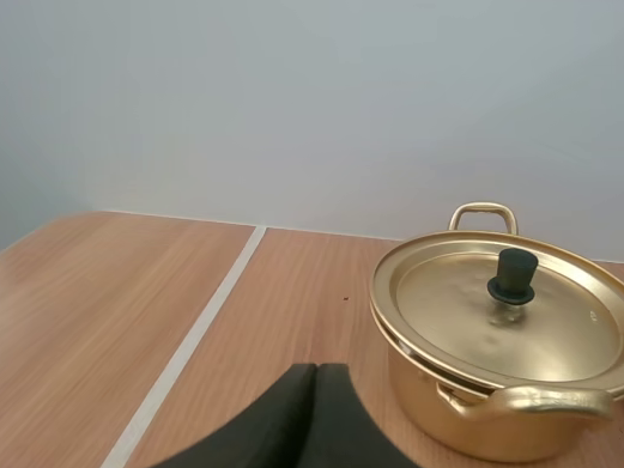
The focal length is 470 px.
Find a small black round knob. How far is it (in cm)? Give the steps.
Pixel: (510, 285)
Endpoints: (509, 303), (515, 248)
Apparent size = sqrt((515 - 509)^2 + (303 - 248)^2) = 55 px
Real size ≈ 3.2 cm
Distance from the camera = focal length * real size / apparent size = 470 * 3.2 / 55 = 27.3 cm
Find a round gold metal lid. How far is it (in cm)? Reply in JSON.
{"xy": [585, 333], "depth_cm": 25.9}
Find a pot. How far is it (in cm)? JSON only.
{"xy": [519, 340], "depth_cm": 24.7}
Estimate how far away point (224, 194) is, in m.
0.491
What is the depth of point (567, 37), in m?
0.386
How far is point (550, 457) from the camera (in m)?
0.271
